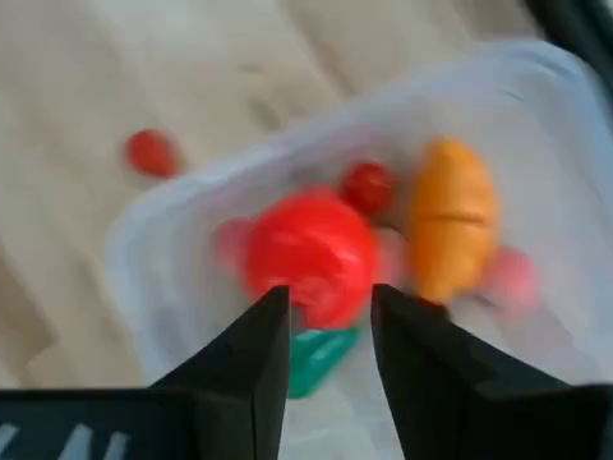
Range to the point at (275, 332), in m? 0.077 metres
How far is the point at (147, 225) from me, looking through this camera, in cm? 24.0 centimetres
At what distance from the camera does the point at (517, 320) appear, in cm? 21.7 centimetres
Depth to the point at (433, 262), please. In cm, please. 18.3 centimetres
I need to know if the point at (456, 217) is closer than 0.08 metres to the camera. No
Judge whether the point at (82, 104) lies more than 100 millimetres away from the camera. Yes
